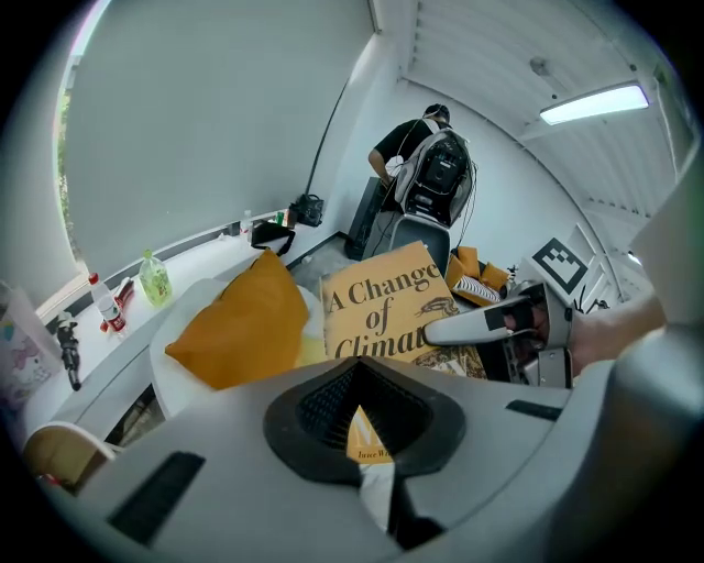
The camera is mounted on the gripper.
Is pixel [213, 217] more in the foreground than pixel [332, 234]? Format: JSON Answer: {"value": true}
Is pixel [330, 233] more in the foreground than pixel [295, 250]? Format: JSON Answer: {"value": false}
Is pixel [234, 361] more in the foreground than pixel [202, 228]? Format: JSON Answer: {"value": true}
